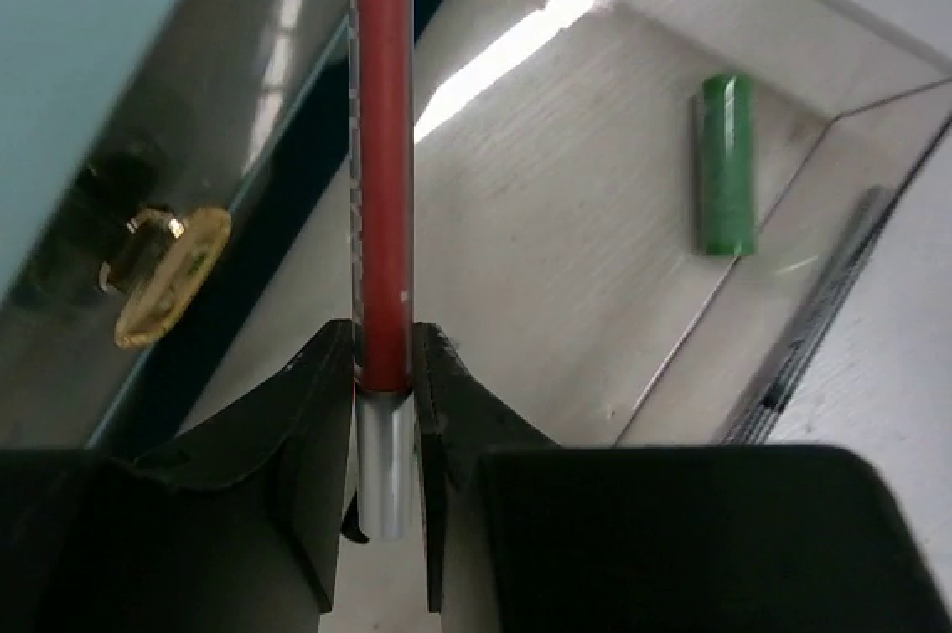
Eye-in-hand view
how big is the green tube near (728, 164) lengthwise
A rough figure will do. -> around 0.07 m
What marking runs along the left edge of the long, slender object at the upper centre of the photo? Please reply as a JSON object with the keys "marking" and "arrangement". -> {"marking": "short pale dashes", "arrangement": "in a row along the edge"}
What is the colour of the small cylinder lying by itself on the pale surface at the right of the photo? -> The small cylinder is green.
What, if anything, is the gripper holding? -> The gripper is holding a slender red rod with a silver end.
